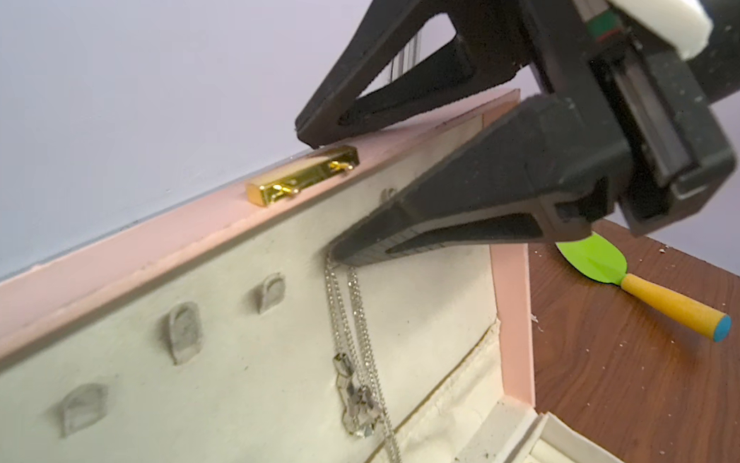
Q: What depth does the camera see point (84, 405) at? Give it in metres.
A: Approximately 0.118m.
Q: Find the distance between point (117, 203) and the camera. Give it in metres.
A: Around 0.536m.
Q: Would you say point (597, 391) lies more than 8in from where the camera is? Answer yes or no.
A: Yes.
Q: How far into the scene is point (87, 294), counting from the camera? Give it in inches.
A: I'd say 4.2in.
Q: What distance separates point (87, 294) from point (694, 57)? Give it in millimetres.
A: It's about 141mm.
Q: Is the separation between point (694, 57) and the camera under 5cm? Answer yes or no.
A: No.
